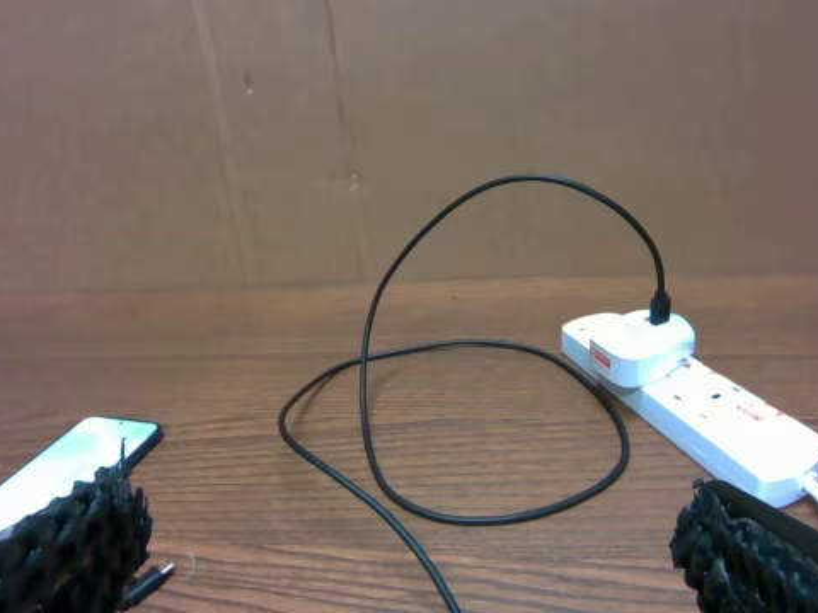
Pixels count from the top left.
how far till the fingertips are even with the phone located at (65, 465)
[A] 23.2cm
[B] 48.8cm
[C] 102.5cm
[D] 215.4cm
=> [A]
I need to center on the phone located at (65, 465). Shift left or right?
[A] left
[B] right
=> [A]
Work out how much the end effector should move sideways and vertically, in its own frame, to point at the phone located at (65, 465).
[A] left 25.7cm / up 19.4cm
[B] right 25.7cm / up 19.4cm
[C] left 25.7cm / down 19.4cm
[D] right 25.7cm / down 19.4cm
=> [C]
